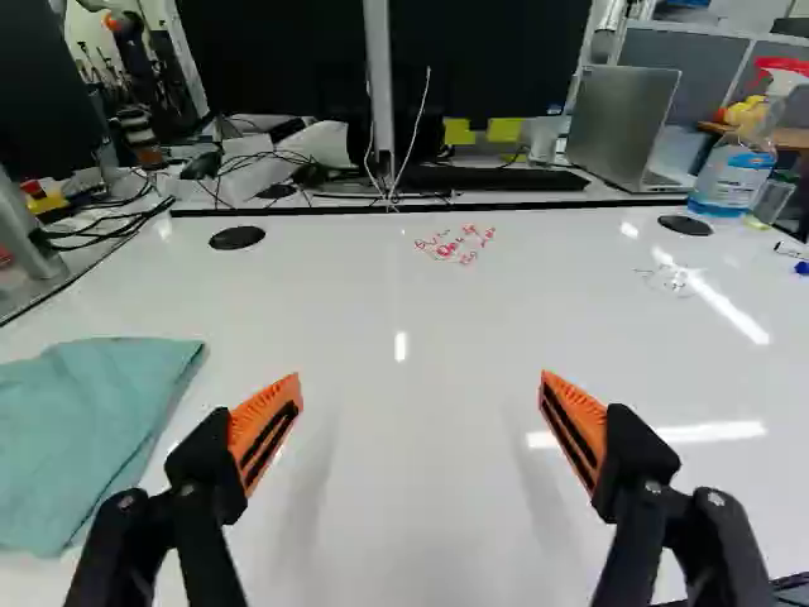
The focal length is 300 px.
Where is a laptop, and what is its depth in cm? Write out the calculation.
Location: (623, 124)
Opposite edges: (628, 66), (628, 191)
Span in pixels = 191 - 66 = 125 px
Real span ~ 25.7 cm
Distance from the camera = focal length * real span / span in pixels = 300 * 25.7 / 125 = 61.7 cm
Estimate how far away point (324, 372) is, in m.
0.299
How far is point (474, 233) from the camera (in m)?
0.545
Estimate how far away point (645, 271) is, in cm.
45.0
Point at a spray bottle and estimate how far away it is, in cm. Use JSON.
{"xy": [738, 159], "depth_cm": 54.2}
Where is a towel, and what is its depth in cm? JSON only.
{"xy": [95, 424], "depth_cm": 23.2}
